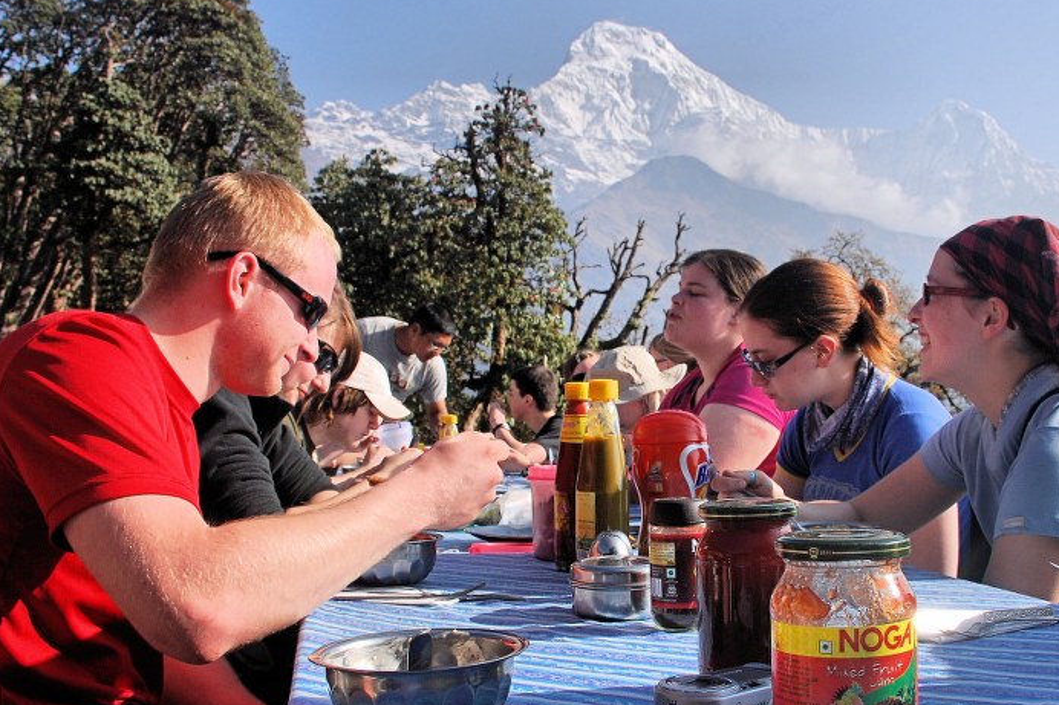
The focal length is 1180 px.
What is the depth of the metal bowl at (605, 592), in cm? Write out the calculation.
Opposite edges: (571, 588), (650, 588)
Physical span ≈ 7.8 cm
Span in the image = 650 - 571 = 79 px
Depth = focal length × physical span / span in the image = 1180 × 7.8 / 79 = 116.5 cm
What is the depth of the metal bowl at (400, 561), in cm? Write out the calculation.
Opposite edges: (367, 587), (435, 533)
Physical span ≈ 10.3 cm
Span in the image = √((435 - 367)² + (587 - 533)²) = 87 px
Depth = focal length × physical span / span in the image = 1180 × 10.3 / 87 = 139.7 cm
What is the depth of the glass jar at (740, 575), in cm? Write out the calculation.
Opposite edges: (747, 499), (738, 667)
Physical span ≈ 12.4 cm
Span in the image = √((747 - 738)² + (667 - 499)²) = 168 px
Depth = focal length × physical span / span in the image = 1180 × 12.4 / 168 = 87.1 cm
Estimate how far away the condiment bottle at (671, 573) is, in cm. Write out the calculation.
Opposite edges: (679, 497), (670, 631)
Physical span ≈ 12.0 cm
Span in the image = √((679 - 670)² + (631 - 497)²) = 134 px
Depth = focal length × physical span / span in the image = 1180 × 12.0 / 134 = 105.7 cm
